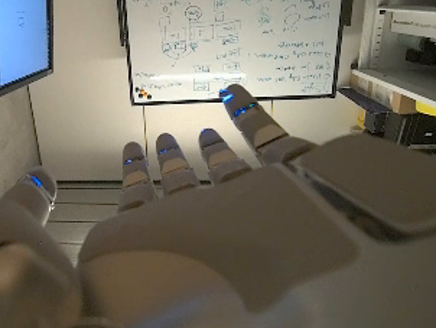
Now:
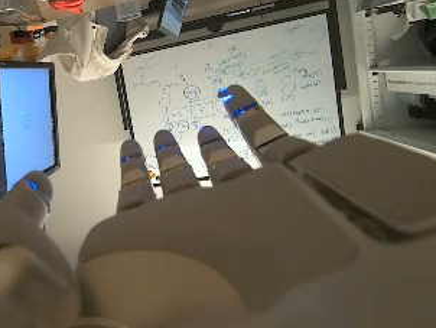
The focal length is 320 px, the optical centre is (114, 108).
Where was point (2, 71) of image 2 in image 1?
out of view
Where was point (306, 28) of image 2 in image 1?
out of view
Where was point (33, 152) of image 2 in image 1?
[27, 52]
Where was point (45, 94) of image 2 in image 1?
out of view
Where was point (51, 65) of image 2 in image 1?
out of view
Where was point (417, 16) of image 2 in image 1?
out of view
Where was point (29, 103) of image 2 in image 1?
out of view
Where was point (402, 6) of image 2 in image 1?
out of view
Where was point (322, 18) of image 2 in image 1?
out of view
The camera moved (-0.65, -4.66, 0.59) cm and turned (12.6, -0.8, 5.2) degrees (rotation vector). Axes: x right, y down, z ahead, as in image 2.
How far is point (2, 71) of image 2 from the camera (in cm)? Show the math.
Match in image 1: out of view, so can't triangulate
Depth by eye ≈ 90.5 cm
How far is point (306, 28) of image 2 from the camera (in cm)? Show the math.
Match in image 1: out of view, so can't triangulate
Depth by eye ≈ 177.0 cm
